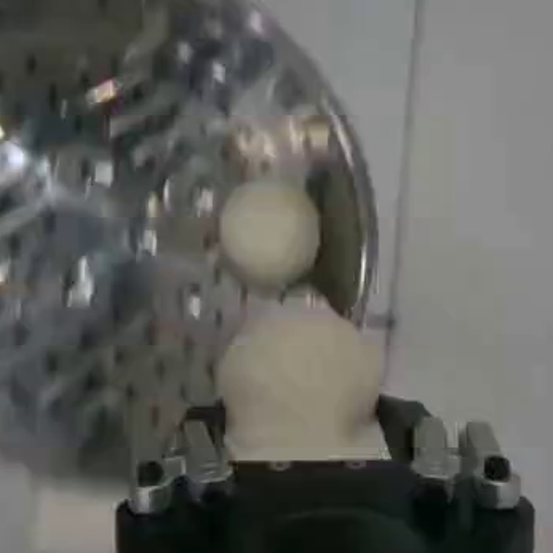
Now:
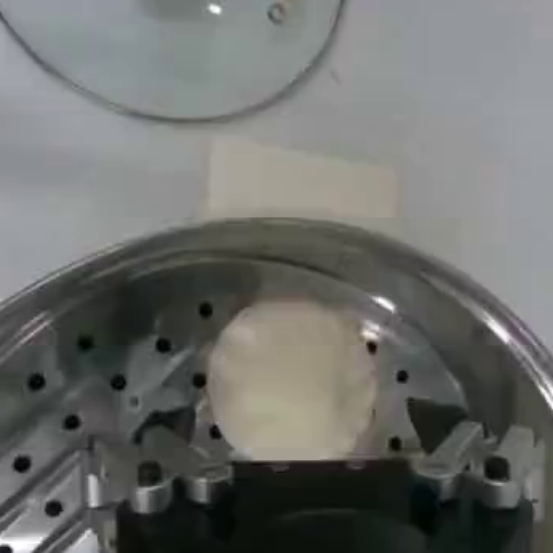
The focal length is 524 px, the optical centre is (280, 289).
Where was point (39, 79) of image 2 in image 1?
out of view
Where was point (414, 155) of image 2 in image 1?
hidden
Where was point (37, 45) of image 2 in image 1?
out of view
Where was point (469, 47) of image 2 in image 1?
out of view
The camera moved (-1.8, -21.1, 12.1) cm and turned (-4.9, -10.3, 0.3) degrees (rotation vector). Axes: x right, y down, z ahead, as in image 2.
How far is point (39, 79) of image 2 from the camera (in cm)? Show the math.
Match in image 1: out of view, so can't triangulate
Depth ≈ 36.3 cm
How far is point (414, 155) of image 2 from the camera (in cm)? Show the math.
Match in image 1: hidden, so can't triangulate
Depth ≈ 44.4 cm
